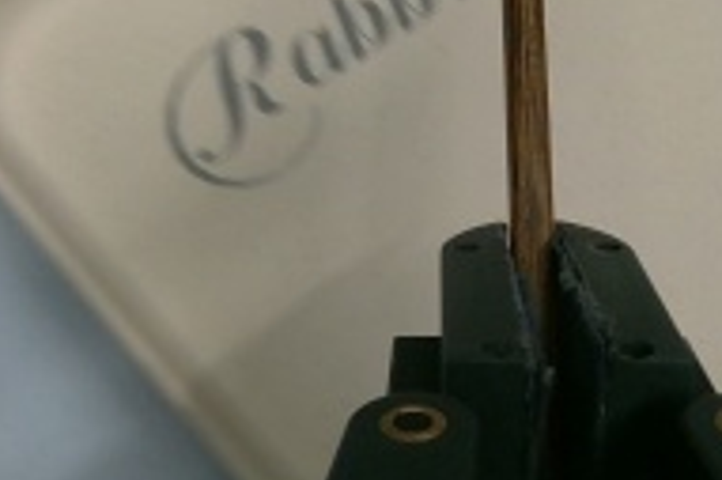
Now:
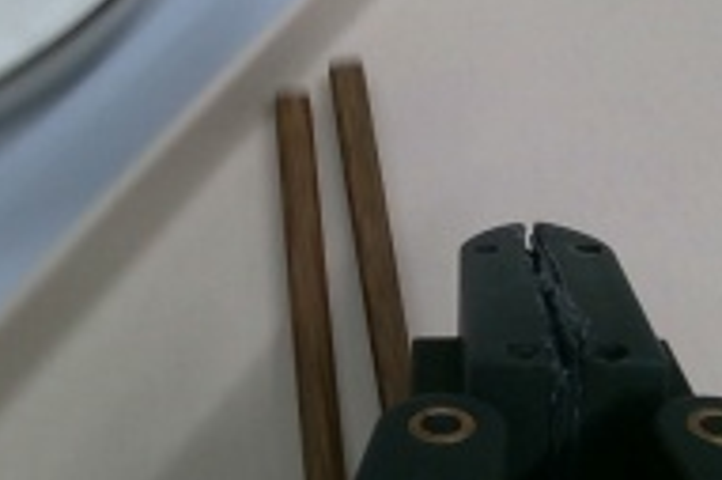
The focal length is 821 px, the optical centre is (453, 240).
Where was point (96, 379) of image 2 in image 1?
out of view
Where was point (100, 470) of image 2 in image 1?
out of view
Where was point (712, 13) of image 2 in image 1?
out of view
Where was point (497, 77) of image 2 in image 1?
out of view
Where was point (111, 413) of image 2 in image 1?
out of view
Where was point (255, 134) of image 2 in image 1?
out of view
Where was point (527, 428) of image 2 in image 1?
on the gripper
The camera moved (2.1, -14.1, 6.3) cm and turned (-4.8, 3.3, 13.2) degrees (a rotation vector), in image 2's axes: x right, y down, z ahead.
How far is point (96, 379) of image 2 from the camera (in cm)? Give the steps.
Same point in image 1: out of view, so can't triangulate
Depth by eye ≈ 13.6 cm
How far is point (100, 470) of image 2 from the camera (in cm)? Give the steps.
Same point in image 1: out of view, so can't triangulate
Depth by eye ≈ 13.1 cm
